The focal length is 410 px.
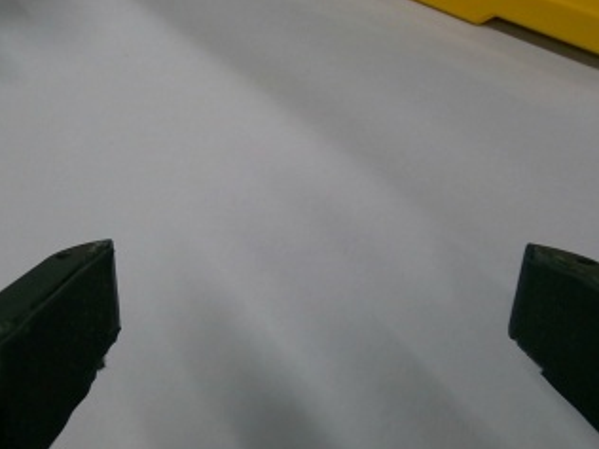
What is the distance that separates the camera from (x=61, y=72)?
9.08 inches

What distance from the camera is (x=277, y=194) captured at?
167 mm

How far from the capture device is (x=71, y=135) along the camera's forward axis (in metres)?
0.199

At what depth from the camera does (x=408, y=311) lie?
135 millimetres

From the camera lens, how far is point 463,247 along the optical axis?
147 millimetres

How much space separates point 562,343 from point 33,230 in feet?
0.600

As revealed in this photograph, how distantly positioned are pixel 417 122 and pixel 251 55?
0.328ft

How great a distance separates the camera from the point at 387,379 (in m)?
0.123

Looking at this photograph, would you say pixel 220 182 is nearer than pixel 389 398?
No

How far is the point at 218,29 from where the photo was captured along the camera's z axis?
244 mm

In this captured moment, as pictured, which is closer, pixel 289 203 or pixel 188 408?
pixel 188 408

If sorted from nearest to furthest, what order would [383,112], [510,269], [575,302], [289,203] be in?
[575,302] < [510,269] < [289,203] < [383,112]

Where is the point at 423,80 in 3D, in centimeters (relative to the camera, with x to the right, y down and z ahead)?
(5.9, -6.9, 20.2)

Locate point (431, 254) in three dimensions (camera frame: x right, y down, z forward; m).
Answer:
(0.046, 0.011, 0.147)

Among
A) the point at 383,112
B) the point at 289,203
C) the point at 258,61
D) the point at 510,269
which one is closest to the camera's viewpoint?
the point at 510,269

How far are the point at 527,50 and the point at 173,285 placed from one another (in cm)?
20.1

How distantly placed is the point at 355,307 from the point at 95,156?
139mm

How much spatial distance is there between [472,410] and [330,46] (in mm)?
185

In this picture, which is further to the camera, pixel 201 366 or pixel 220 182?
pixel 220 182

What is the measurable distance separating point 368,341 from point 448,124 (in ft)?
0.347

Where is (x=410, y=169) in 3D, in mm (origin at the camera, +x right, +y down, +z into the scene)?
(45, -22, 170)

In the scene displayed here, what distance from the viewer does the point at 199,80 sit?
0.216 meters

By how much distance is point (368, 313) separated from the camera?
0.136 m
